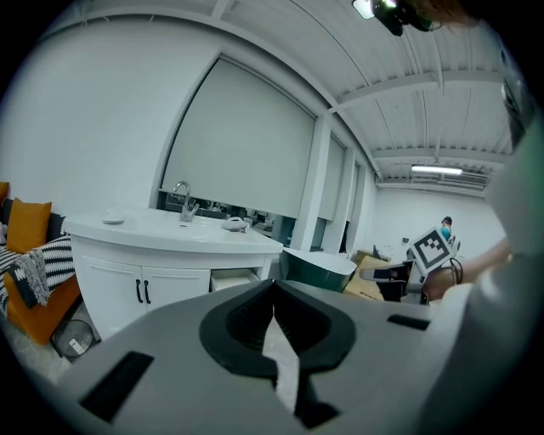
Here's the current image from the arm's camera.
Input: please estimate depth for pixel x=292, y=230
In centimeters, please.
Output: 212.0cm
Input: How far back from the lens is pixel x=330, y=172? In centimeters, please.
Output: 210.6cm
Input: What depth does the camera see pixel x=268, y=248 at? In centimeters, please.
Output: 66.7cm
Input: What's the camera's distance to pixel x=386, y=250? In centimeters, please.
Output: 297.1cm
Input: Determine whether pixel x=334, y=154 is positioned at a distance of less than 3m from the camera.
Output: yes
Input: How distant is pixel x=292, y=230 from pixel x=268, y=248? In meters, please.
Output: 1.501m
